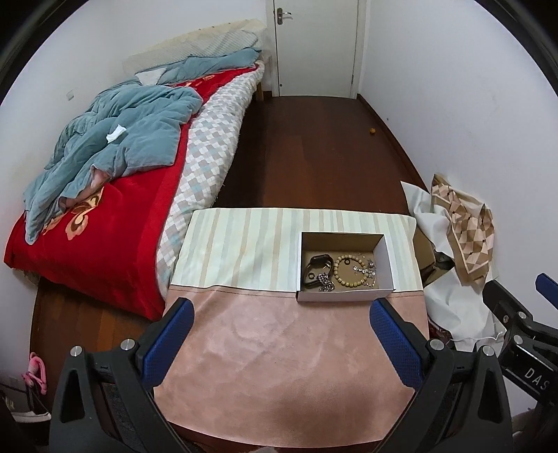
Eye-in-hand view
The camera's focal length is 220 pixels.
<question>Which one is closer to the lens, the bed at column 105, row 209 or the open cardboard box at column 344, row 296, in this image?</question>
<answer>the open cardboard box</answer>
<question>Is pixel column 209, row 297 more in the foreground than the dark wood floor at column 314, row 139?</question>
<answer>yep</answer>
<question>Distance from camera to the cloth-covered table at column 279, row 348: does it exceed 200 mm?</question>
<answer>yep</answer>
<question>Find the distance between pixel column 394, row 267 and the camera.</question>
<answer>434 mm</answer>
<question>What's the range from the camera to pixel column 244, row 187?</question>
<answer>1185 mm</answer>
